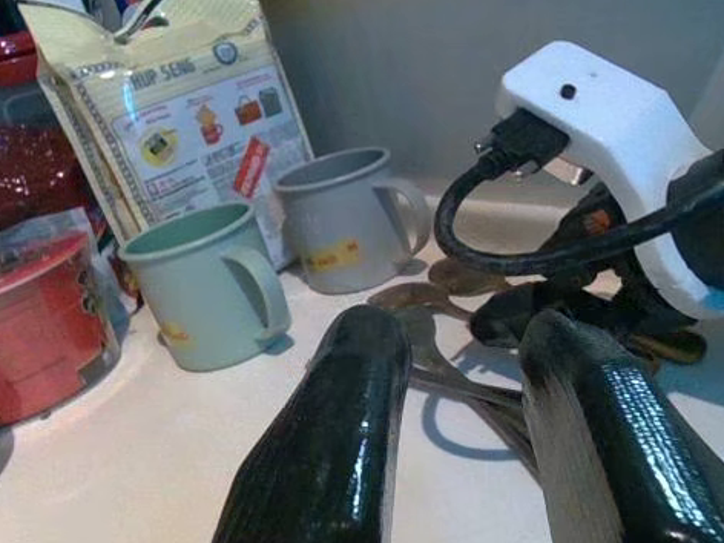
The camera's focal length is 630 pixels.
- From where this photo was taken, how far away is pixel (270, 71) (centimeters)?
= 46.2
- Of the two, pixel (315, 471) and pixel (94, 439), which is closest to the camera?
= pixel (315, 471)
- Need depth of pixel (459, 459) from the camera. Answer in centimeters.
= 24.4
